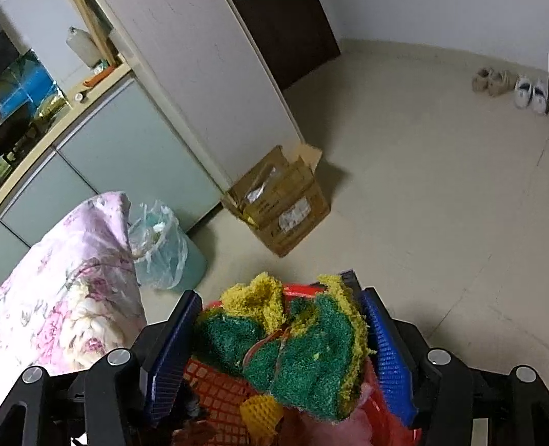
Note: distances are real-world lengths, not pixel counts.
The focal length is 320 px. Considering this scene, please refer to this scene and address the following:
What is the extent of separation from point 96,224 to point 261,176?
2.293ft

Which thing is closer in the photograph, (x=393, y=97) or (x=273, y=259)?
(x=273, y=259)

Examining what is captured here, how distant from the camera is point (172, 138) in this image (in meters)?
1.125

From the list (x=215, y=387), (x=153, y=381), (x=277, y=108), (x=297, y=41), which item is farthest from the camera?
(x=297, y=41)

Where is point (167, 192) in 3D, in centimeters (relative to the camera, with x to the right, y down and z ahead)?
(-42.9, -12.2, 121.8)

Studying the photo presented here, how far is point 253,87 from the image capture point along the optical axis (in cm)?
92.9

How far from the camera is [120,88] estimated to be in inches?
36.43

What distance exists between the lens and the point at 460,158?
101.5 cm

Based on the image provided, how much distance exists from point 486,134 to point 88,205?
4.351 ft

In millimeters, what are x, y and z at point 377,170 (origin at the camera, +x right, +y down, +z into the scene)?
(395, -201, 1158)

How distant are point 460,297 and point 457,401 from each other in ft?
2.761

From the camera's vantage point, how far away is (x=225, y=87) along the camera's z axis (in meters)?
0.879

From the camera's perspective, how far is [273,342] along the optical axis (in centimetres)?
9.1

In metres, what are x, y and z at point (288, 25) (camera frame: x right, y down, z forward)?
(0.085, -1.276, 1.755)

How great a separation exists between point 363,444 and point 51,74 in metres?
1.731

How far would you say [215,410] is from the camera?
251 millimetres

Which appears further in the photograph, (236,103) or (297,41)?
(297,41)

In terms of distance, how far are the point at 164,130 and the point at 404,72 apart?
1.327 m

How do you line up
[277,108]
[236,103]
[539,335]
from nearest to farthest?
[539,335] < [236,103] < [277,108]

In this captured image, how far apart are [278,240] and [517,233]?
78.6 cm

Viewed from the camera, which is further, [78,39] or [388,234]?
[78,39]

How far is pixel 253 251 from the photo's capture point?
117.2 cm

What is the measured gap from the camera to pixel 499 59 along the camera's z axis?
1.139 metres
